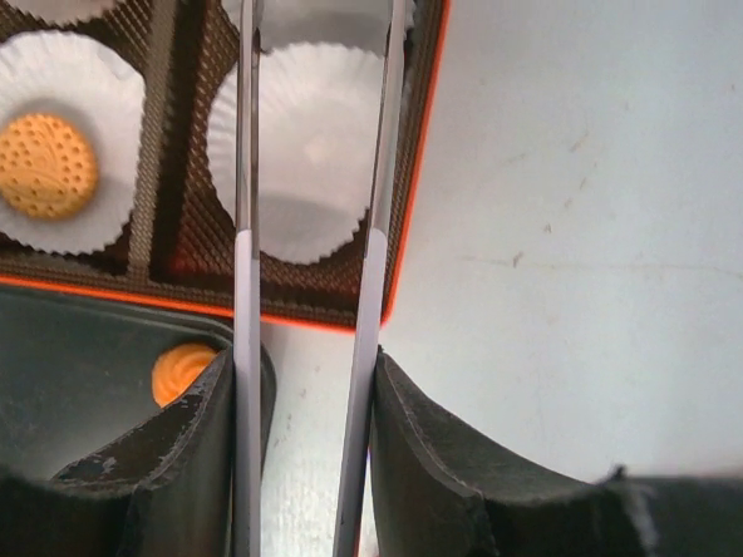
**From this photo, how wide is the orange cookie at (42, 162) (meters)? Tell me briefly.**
0.049 meters

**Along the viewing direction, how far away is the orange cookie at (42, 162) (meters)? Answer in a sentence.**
It's roughly 0.247 meters from the lens.

